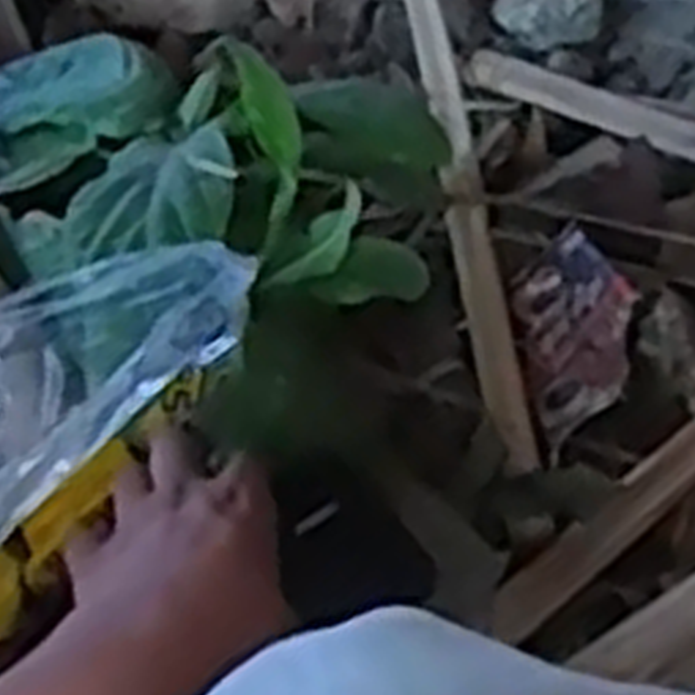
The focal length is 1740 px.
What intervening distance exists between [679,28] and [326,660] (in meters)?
0.679

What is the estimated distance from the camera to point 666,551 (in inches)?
33.37

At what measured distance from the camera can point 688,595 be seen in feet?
2.352

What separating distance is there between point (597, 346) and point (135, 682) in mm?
409

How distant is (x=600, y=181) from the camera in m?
0.970

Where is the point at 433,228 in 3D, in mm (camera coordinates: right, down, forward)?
(49, -67, 983)

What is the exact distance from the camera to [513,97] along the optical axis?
103.2 centimetres

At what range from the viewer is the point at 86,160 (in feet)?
2.807

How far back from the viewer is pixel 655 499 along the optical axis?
85.9 cm

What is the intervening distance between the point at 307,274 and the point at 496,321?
0.176 meters

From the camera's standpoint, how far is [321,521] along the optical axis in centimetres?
74.7

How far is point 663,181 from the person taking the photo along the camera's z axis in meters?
1.007

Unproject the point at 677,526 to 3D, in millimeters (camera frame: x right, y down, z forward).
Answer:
(158, 85, 853)

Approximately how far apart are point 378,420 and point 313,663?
1.298 feet

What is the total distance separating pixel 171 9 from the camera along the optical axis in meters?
1.095

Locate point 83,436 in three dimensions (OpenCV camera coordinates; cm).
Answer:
(-10.6, 3.5, 69.7)
